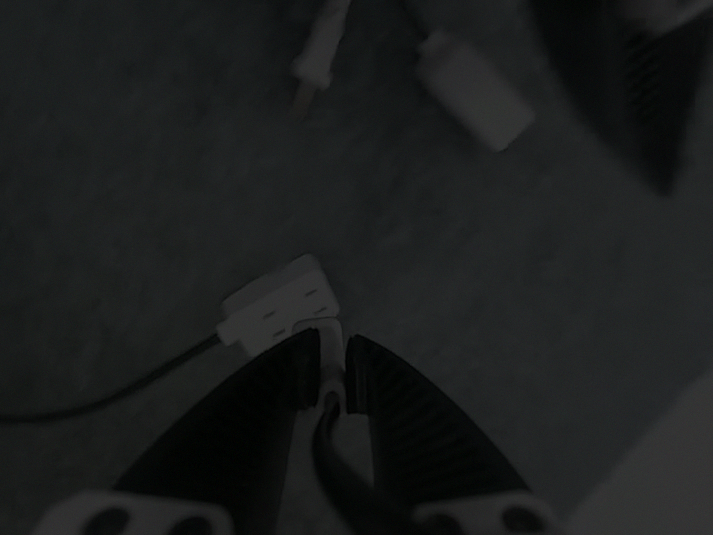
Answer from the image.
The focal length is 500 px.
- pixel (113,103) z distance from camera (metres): 0.191
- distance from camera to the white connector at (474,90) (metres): 0.206
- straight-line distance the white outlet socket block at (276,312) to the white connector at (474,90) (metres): 0.129
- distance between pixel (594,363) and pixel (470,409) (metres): 0.097
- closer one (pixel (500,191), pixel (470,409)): pixel (500,191)
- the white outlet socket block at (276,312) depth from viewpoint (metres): 0.232
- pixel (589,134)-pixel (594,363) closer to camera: pixel (589,134)
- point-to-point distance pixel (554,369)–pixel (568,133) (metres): 0.163
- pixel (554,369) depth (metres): 0.343
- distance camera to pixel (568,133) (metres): 0.261
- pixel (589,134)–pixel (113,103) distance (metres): 0.226
